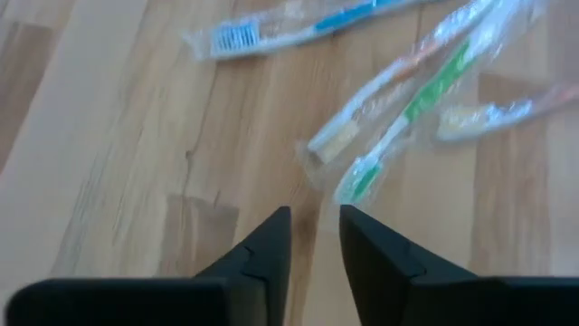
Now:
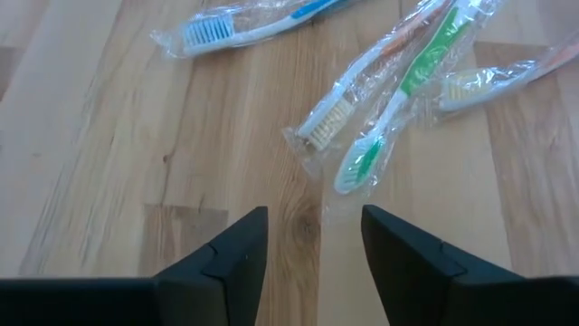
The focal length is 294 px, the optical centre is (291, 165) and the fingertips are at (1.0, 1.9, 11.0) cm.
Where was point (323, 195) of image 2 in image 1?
[322, 204]
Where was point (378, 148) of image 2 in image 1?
[375, 171]
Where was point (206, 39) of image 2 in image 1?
[232, 45]
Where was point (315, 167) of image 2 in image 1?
[318, 179]
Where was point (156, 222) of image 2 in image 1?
[177, 211]
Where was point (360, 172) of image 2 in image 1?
[356, 192]
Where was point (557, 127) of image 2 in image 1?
[536, 164]
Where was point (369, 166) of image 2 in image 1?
[365, 187]
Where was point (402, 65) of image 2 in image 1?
[409, 92]
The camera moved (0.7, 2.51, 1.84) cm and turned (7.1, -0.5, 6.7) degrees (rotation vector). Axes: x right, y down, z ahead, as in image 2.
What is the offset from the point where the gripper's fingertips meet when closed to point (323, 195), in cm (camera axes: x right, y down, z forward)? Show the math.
In image 1: (322, 204)
Lens distortion: small
Corrected for the turn = (322, 204) rotated by (-7.1, 0.5, -6.7) degrees = (332, 238)
Parallax in y = 238 - 195 = 43 px
Pixels from centre = 238 - 165 = 73 px
Depth = (focal length * move down - pixels from centre * move ahead) / parallax = (294 * 2.51 - 73 * 1.84) / 43 = (737.94 - 134.32) / 43 = 603.62 / 43 = 14.0 cm
Right of the camera = (x - centre x) * depth / focal length = (323 - 291) * 14.0 / 294 = 1.5 cm
Down from the camera = (y - centre y) * depth / focal length = (195 - 165) * 14.0 / 294 = 1.4 cm
From the fingertips = (right, down, depth) - fingertips = (1.5, 1.4, 14.0) - (1.0, 1.9, 11.0) = (0.5, -0.5, 3.0) cm
Between the fingers? no
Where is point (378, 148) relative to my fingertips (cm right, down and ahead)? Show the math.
In image 1: (375, 171)
Lens distortion: small
Corrected for the turn = (375, 171) rotated by (-7.1, 0.5, -6.7) degrees = (381, 198)
Parallax in y = 198 - 148 = 50 px
Pixels from centre = 198 - 165 = 33 px
Depth = (focal length * move down - pixels from centre * move ahead) / parallax = (294 * 2.51 - 33 * 1.84) / 50 = (737.94 - 60.72) / 50 = 677.22 / 50 = 13.5 cm
Right of the camera = (x - centre x) * depth / focal length = (378 - 291) * 13.5 / 294 = 4.0 cm
Down from the camera = (y - centre y) * depth / focal length = (148 - 165) * 13.5 / 294 = -0.8 cm
From the fingertips = (right, down, depth) - fingertips = (4.0, -0.8, 13.5) - (1.0, 1.9, 11.0) = (3.0, -2.7, 2.5) cm
Between the fingers? no
